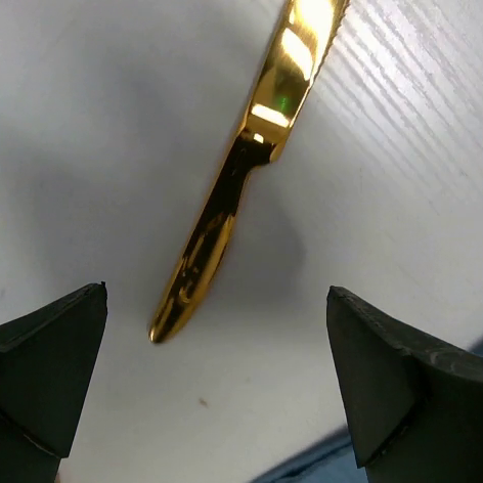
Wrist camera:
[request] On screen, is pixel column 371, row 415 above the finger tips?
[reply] No
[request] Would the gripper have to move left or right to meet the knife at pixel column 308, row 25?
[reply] Right
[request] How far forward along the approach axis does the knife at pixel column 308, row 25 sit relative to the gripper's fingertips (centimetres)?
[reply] 5.6 centimetres
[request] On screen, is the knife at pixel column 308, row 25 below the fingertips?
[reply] No
